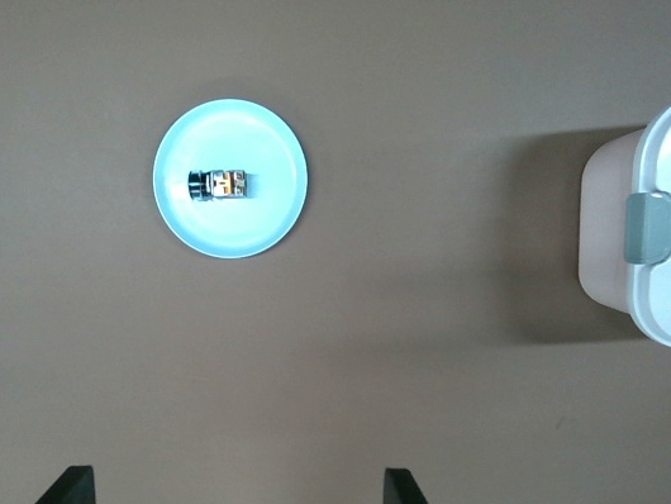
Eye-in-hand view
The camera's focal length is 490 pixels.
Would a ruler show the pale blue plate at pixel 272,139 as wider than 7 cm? yes
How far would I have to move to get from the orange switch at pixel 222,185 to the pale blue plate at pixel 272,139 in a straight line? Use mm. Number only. 82
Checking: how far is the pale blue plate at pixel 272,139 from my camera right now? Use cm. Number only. 58.4
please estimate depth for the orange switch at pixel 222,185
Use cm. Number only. 58.2
